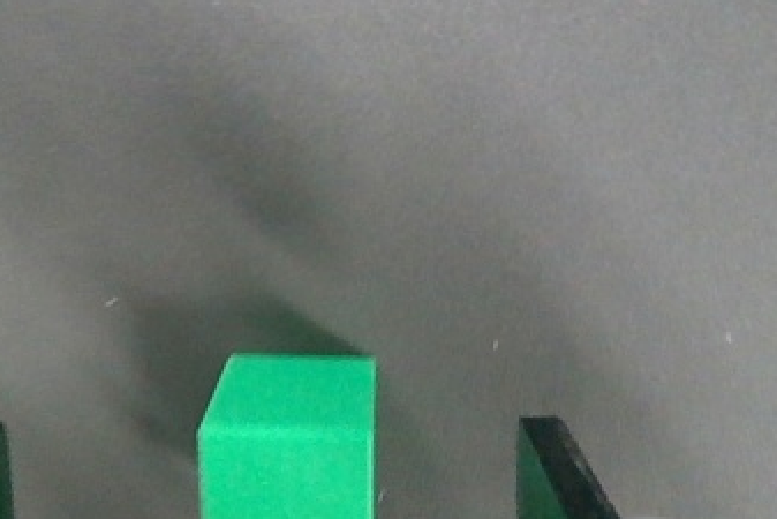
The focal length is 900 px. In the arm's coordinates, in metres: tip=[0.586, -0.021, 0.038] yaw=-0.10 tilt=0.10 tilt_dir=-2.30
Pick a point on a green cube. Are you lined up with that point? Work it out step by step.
Green cube: at (289, 471)
Going straight down, the gripper lands at: (273, 452)
Offset right in the image ≈ 0.003 m
Offset up in the image ≈ -0.004 m
Image right, in the arm's axes = (cos(yaw), sin(yaw)) = (cos(-0.10), sin(-0.10)) = (0.995, -0.100)
Image up, in the arm's axes = (-sin(yaw), cos(yaw)) = (0.100, 0.995)
Move = offset right · image right + offset up · image up = 0.003 · (0.995, -0.100) + (-0.004) · (0.100, 0.995) = (0.003, -0.004) m
Goal = tip + move = (0.586, -0.021) + (0.003, -0.004) = (0.589, -0.025) m
Distance to move = √(0.003² + (-0.004)²) = 0.005 m
Lined up (within 0.02 m)? 0.005 < 0.02, so yes
